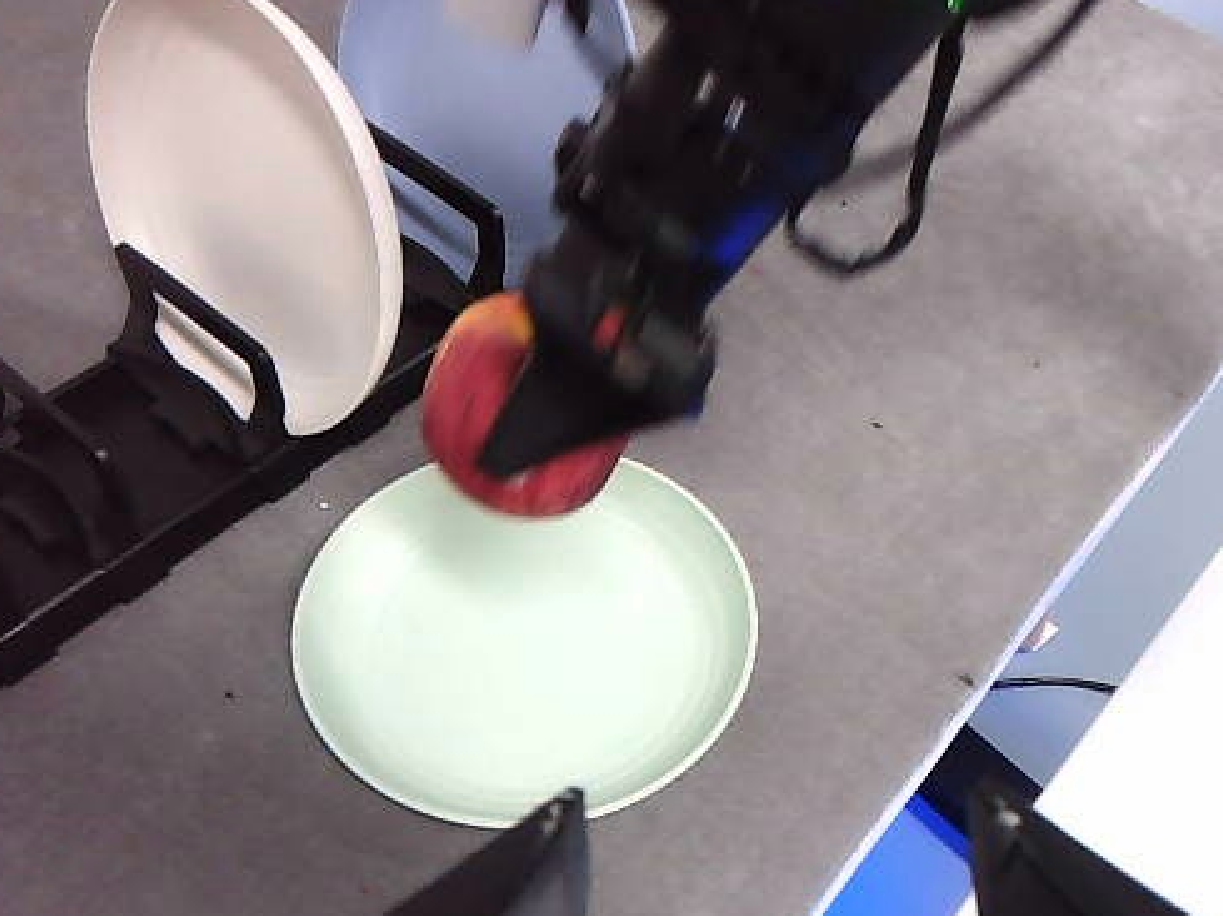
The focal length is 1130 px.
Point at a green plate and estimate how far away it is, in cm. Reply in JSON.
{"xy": [493, 661], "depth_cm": 50.8}
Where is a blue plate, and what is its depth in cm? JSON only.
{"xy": [476, 103], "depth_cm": 59.8}
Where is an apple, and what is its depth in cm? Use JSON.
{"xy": [488, 344], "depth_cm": 36.7}
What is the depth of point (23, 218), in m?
0.636
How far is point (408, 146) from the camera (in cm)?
61.4
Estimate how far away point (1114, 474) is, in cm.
61.2
